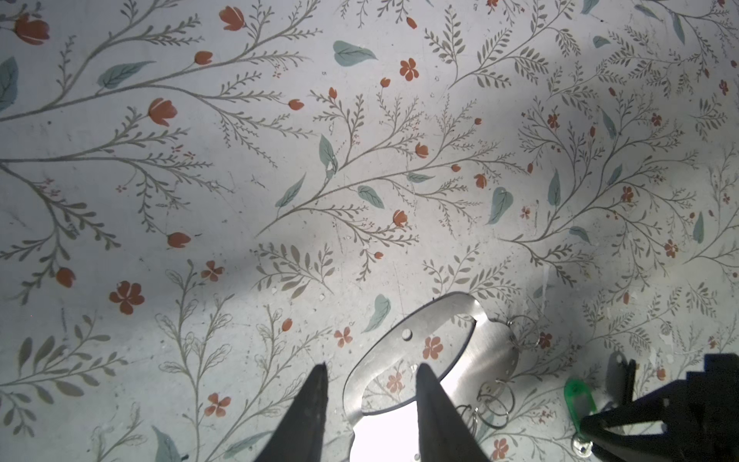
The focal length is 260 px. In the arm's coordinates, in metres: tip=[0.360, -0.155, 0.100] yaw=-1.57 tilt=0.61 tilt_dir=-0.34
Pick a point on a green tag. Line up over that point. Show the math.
Green tag: at (580, 397)
Where the gripper would land: (338, 324)
Gap right in the image ~ 0.208 m
Gap up in the image ~ -0.068 m
Image right, in the arm's axes = (cos(yaw), sin(yaw)) = (cos(-1.57), sin(-1.57)) = (0.001, -1.000)
Image up, in the arm's axes = (-sin(yaw), cos(yaw)) = (1.000, 0.001)
Move = gap right * image right + gap up * image up = 0.208 * (0.001, -1.000) + (-0.068) * (1.000, 0.001) = (-0.068, -0.208) m
Target = tip + move = (0.360, -0.155) + (-0.068, -0.208) = (0.292, -0.363) m
Length of the move = sqrt((-0.068)**2 + (-0.208)**2) = 0.219 m
Already lined up (within 0.02 m)? 0.219 >= 0.02, so no
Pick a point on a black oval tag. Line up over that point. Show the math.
Black oval tag: at (617, 372)
Where the gripper would land: (338, 324)
Gap right in the image ~ 0.259 m
Gap up in the image ~ -0.055 m
Image right, in the arm's axes = (cos(yaw), sin(yaw)) = (cos(-1.57), sin(-1.57)) = (0.001, -1.000)
Image up, in the arm's axes = (-sin(yaw), cos(yaw)) = (1.000, 0.001)
Move = gap right * image right + gap up * image up = 0.259 * (0.001, -1.000) + (-0.055) * (1.000, 0.001) = (-0.055, -0.259) m
Target = tip + move = (0.360, -0.155) + (-0.055, -0.259) = (0.305, -0.414) m
Length of the move = sqrt((-0.055)**2 + (-0.259)**2) = 0.265 m
Already lined up (within 0.02 m)? 0.265 >= 0.02, so no
